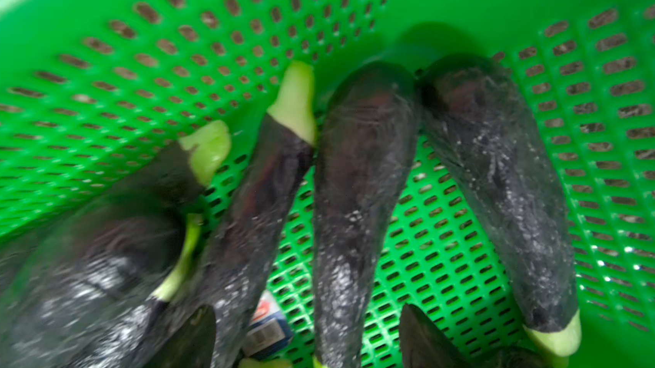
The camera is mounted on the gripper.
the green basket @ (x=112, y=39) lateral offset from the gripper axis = left by 5 cm
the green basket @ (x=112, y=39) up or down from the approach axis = up
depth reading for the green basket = 7 cm
